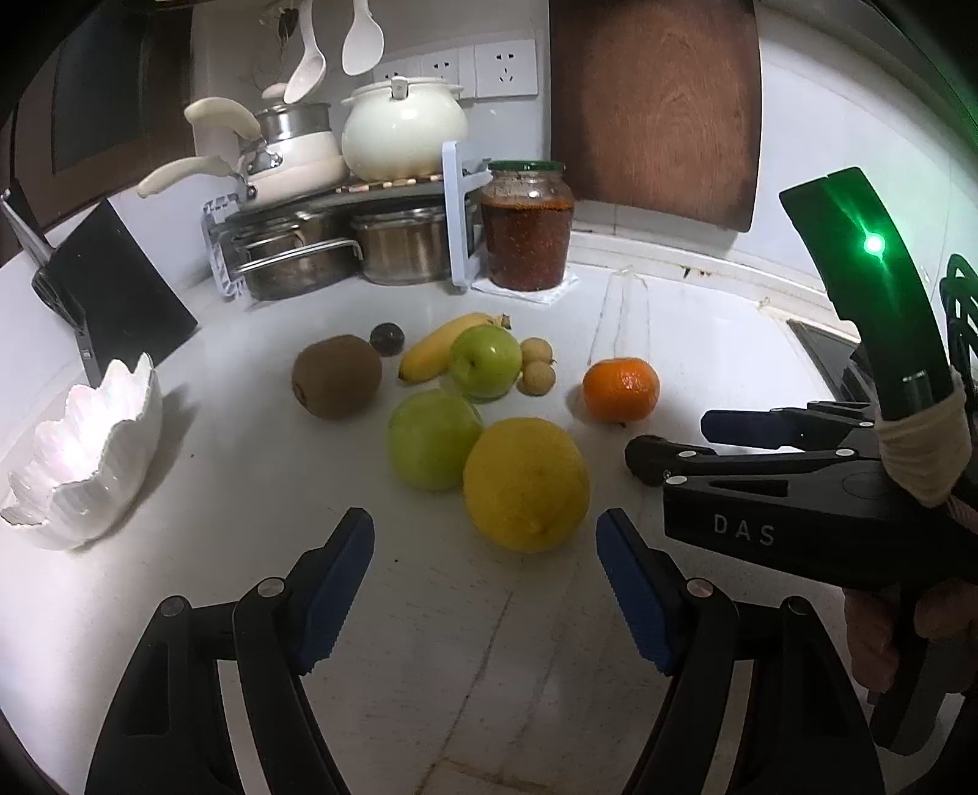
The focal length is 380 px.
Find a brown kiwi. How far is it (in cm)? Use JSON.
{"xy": [337, 373], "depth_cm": 21.9}
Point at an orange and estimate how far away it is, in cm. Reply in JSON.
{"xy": [619, 388], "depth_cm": 20.7}
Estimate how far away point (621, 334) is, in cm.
32.3
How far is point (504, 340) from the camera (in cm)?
23.7
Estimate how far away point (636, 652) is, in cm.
12.3
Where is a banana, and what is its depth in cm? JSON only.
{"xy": [429, 357], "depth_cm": 26.2}
